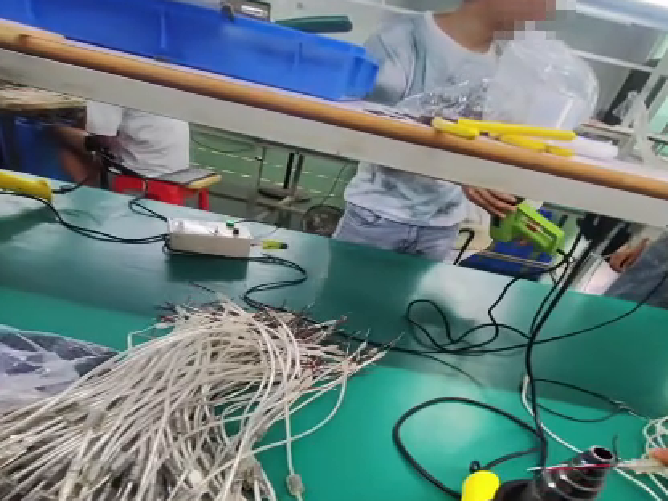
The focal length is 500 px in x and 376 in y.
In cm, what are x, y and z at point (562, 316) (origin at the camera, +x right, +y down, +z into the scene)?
(60.9, 23.0, 127.9)

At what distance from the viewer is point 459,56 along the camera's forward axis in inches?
45.31

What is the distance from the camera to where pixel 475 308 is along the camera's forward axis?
1.357m

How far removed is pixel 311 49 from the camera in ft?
1.748

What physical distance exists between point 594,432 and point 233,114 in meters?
0.727

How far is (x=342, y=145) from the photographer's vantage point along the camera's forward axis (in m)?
0.473

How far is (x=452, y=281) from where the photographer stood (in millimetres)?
1447

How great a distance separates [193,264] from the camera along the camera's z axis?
105.9 centimetres

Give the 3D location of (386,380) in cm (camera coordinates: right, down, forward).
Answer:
(8.1, 26.9, 74.4)

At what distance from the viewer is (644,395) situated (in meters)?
1.264

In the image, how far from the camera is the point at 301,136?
47.9 centimetres

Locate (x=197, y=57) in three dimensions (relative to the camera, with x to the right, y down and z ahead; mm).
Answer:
(-121, -224, 550)

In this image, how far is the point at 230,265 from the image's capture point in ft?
3.513
